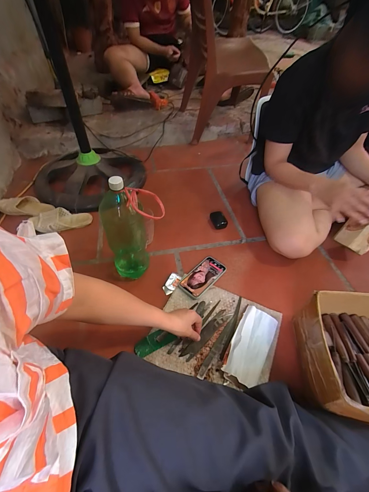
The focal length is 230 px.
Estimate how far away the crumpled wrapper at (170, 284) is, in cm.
70.4
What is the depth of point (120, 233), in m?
0.562
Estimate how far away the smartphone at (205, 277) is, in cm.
73.2
